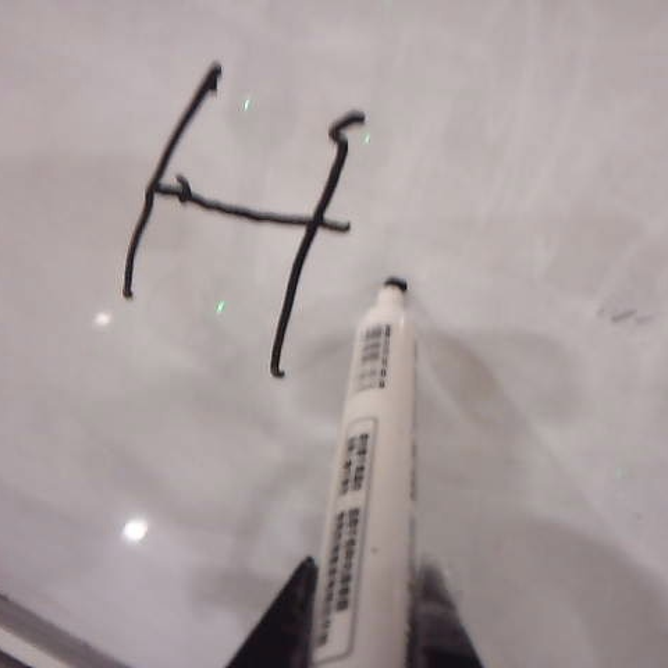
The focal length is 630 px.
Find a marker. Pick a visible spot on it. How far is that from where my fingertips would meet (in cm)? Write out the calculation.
Where the fingertips would meet: at (363, 578), depth ≈ 9.6 cm
Marker: at (366, 564), depth ≈ 8.9 cm
Ahead = object depth - fingertip depth = 8.9 - 9.6 = -0.7 cm
Right of the fingertips ≈ 0.1 cm
Down from the fingertips ≈ -0.5 cm
Distance = sqrt(ahead^2 + right^2 + down^2) = sqrt((-0.7)^2 + 0.1^2 + (-0.5)^2) = 0.9 cm
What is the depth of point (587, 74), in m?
0.139
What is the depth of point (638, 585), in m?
0.185
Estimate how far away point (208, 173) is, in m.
0.174
